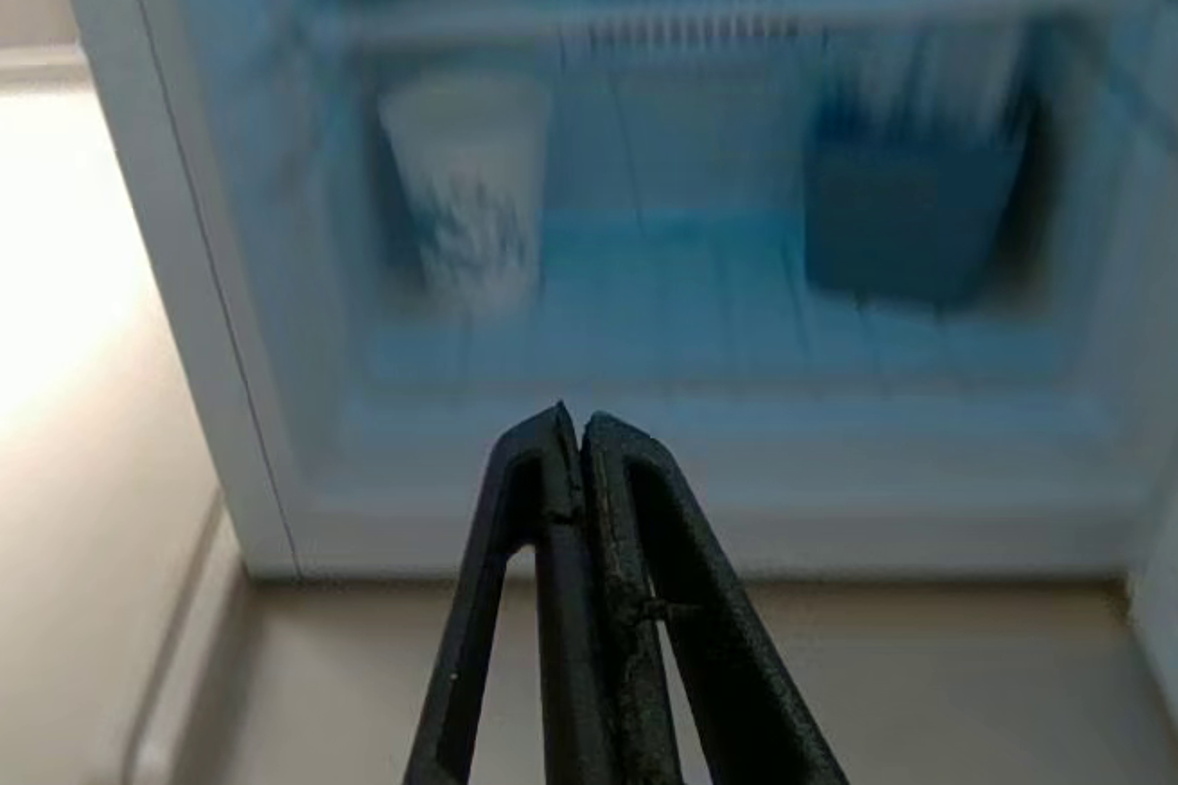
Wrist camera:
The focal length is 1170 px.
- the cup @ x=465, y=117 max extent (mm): 99
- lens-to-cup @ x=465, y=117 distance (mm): 487
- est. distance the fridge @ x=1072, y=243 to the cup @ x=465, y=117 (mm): 248
